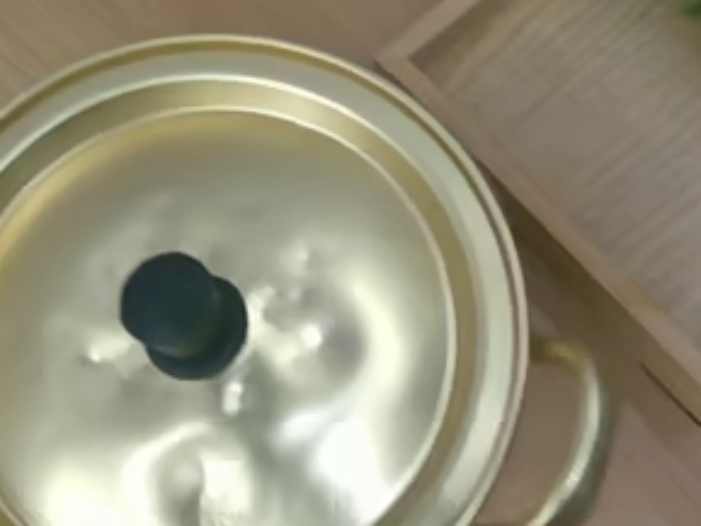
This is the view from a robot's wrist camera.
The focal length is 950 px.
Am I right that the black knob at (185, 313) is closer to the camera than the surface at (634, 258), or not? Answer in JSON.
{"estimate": true}
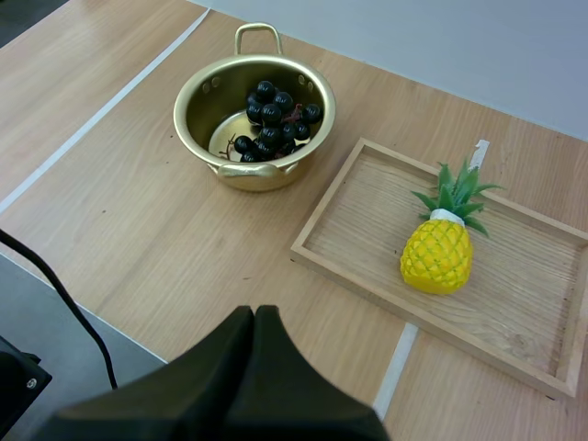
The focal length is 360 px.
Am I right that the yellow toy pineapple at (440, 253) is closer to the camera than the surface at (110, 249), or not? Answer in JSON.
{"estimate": true}
